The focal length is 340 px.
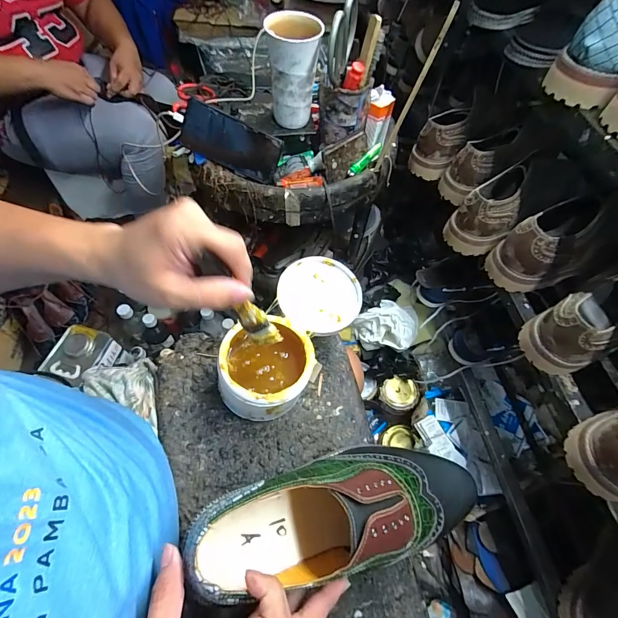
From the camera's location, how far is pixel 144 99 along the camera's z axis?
85.5 centimetres

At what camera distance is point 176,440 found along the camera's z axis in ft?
1.260

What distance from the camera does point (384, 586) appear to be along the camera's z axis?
0.350 meters

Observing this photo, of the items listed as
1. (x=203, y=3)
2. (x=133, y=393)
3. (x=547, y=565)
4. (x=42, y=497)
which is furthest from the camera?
(x=203, y=3)

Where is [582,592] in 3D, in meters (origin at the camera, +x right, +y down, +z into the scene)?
(0.400, 0.415, 0.492)

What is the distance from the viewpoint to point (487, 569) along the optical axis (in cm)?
63.9

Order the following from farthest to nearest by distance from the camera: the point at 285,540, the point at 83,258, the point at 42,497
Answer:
the point at 285,540, the point at 83,258, the point at 42,497

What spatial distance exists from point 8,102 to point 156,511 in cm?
99.3

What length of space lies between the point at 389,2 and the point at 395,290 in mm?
677

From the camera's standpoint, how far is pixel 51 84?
2.361 ft

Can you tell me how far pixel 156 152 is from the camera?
87.2 centimetres

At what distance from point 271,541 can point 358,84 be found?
0.600 meters

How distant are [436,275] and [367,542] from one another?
1.826 ft

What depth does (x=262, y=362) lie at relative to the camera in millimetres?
408

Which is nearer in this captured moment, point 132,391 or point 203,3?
point 132,391

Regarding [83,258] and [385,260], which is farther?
[385,260]

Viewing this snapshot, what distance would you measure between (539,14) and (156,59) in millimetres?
1220

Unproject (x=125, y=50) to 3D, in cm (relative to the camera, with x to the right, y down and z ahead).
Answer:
(-47.0, -66.3, 86.2)

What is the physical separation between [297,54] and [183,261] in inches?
15.73

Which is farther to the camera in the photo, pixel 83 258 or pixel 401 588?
pixel 401 588

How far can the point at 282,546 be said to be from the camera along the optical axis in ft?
1.032

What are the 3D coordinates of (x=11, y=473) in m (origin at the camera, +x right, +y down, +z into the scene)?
(-0.167, 0.093, 0.189)

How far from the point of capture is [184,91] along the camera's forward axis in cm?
65.6
